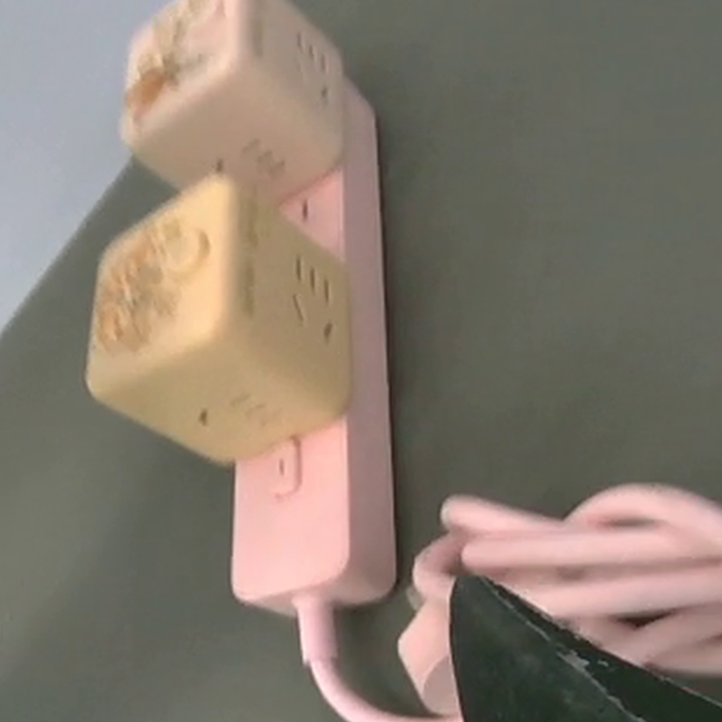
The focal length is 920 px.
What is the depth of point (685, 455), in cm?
22.5
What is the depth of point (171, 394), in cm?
25.5
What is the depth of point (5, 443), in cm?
45.2
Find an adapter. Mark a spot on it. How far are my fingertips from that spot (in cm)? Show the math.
Where the fingertips would meet: pixel (221, 595), depth ≈ 14.9 cm
Adapter: pixel (231, 73), depth ≈ 27.9 cm
Ahead = object depth - fingertip depth = 27.9 - 14.9 = 13.0 cm
Right of the fingertips ≈ 0.0 cm
Down from the fingertips ≈ -14.2 cm
Total distance = sqrt(ahead^2 + right^2 + down^2) = sqrt(13.0^2 + 0.0^2 + (-14.2)^2) = 19.3 cm
